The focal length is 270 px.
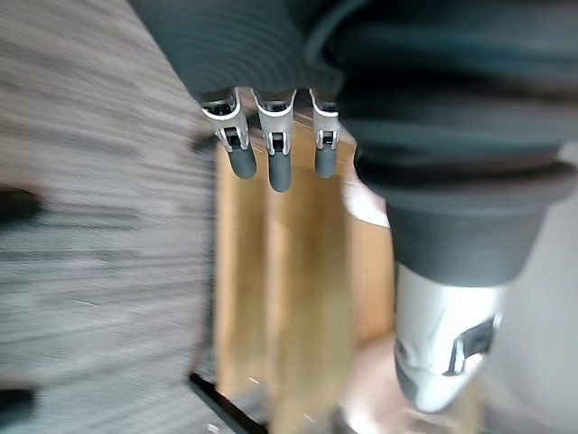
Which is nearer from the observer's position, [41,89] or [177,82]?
[41,89]

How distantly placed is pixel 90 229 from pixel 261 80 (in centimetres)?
57.0

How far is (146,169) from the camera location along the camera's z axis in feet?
1.85

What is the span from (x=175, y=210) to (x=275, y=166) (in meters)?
0.51

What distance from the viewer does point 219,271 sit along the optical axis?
58.5 cm

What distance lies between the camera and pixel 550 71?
3.8 centimetres

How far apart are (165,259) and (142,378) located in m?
0.25

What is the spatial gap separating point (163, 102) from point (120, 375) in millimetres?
567

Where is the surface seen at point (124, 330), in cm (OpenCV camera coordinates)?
(-34.4, 21.1, 54.1)

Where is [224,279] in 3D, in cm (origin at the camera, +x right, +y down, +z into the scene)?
(-15.5, 11.8, 58.1)

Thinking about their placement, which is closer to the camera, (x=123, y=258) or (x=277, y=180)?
(x=277, y=180)

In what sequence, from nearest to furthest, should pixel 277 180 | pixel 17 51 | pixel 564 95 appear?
1. pixel 564 95
2. pixel 277 180
3. pixel 17 51

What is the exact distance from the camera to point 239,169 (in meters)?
0.18

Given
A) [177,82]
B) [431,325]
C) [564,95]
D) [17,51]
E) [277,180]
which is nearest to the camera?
[564,95]

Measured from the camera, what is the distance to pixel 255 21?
2.18 inches

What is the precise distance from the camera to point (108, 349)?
1.713ft

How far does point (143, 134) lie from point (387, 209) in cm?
62.5

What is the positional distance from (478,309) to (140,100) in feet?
2.19

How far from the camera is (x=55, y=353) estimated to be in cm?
46.4

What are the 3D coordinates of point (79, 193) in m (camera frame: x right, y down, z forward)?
(-0.389, -0.054, 0.487)

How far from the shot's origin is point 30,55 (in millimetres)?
434

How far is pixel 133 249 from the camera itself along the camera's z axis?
55.2cm
